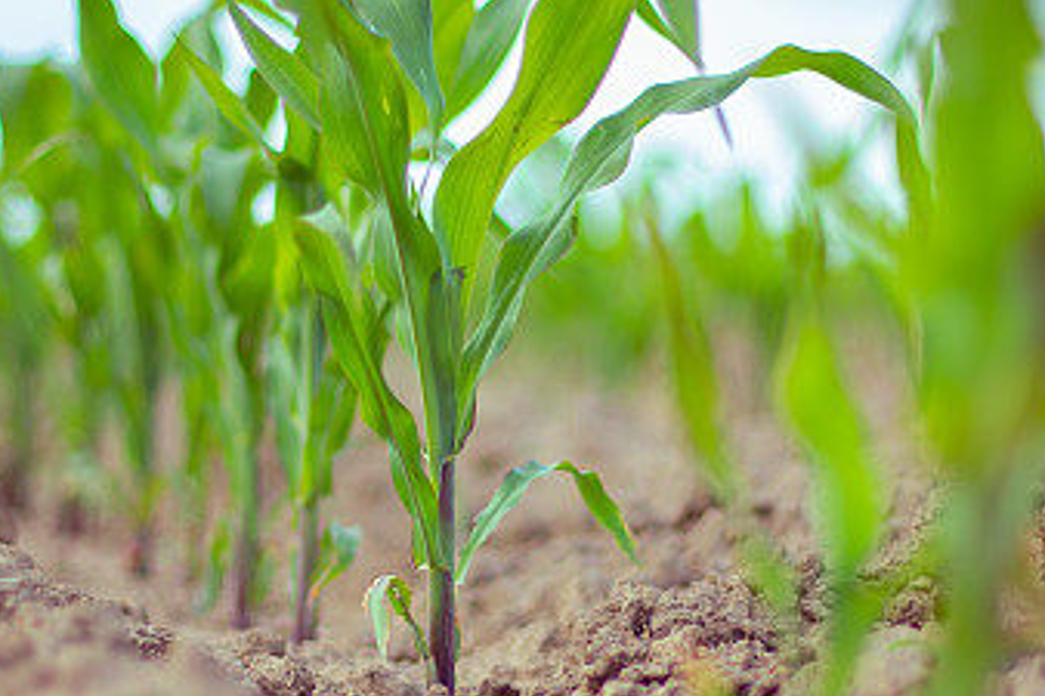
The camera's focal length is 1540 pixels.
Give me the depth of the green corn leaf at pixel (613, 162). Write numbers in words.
fifty centimetres
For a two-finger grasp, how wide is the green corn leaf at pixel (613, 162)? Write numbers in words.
two centimetres
